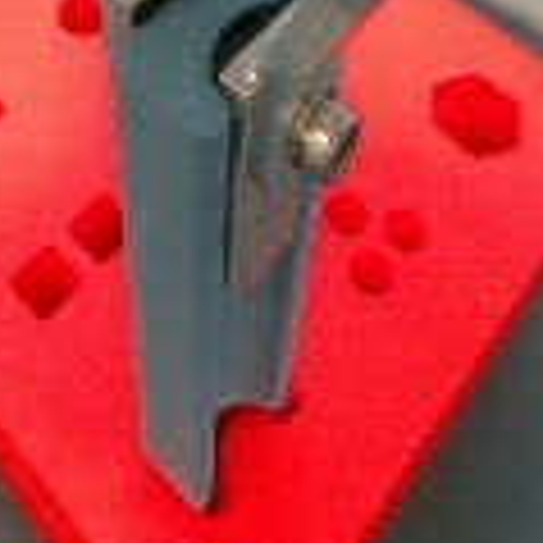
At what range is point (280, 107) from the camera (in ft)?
0.389

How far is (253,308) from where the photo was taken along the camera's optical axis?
171 mm

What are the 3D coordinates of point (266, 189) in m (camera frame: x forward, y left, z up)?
(0.132, 0.001, 0.011)

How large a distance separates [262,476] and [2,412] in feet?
0.251

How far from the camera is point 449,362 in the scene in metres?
0.227

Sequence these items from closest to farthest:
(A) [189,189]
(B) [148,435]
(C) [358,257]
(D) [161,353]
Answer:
(A) [189,189], (D) [161,353], (B) [148,435], (C) [358,257]

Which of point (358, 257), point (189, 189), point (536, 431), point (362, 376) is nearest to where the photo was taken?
point (189, 189)

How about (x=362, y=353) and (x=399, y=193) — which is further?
(x=399, y=193)

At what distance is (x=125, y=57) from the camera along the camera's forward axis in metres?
0.122

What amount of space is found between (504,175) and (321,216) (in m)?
0.069

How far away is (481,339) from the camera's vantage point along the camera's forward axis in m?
0.233

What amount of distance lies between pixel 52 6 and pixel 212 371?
18.0 cm

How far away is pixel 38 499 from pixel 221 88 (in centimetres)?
12.8

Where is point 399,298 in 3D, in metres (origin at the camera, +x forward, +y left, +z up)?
(0.237, -0.040, -0.007)

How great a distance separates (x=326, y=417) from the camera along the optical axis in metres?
0.212

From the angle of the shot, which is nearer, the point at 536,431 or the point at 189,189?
the point at 189,189

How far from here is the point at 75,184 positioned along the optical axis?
0.243 meters

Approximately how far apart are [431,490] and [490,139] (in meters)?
0.110

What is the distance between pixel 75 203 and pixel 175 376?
0.317 ft

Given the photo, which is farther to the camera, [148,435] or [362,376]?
[362,376]

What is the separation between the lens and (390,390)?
0.219 m

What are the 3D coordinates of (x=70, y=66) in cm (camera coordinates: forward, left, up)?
(27.2, 7.7, 6.0)

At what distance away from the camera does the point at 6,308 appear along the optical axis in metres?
0.215
